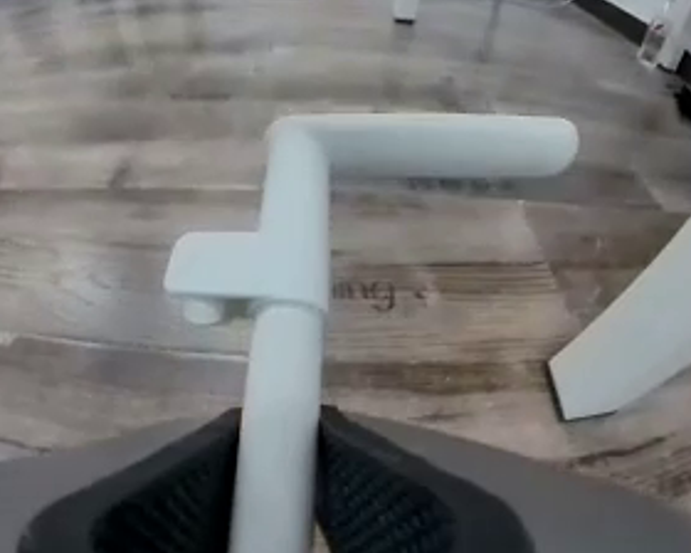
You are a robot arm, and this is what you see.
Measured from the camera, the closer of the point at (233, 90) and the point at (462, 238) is the point at (462, 238).
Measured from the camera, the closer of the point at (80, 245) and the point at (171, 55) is the point at (80, 245).
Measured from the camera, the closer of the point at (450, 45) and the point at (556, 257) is the point at (556, 257).
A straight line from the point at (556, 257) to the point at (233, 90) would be 50.5 cm long.
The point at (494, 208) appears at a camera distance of 41.4 cm.
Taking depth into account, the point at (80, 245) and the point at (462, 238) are 39.4 cm apart.
